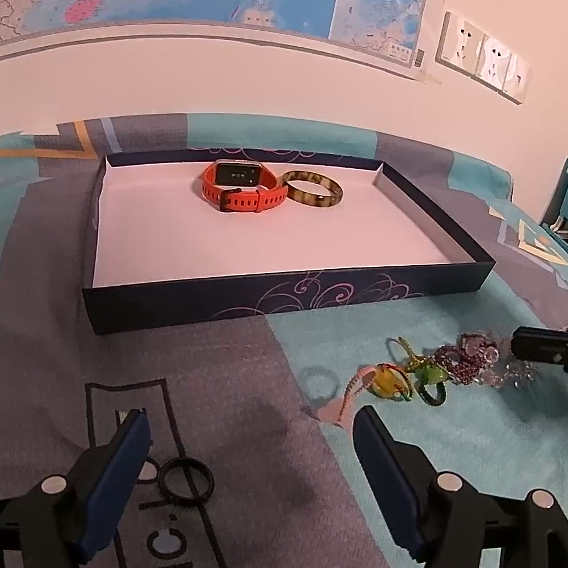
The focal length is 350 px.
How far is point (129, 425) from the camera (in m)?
0.097
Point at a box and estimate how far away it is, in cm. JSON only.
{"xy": [173, 261], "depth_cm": 21.9}
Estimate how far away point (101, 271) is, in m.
0.203
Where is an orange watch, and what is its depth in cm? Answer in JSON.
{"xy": [264, 194], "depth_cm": 26.5}
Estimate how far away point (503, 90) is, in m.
0.386
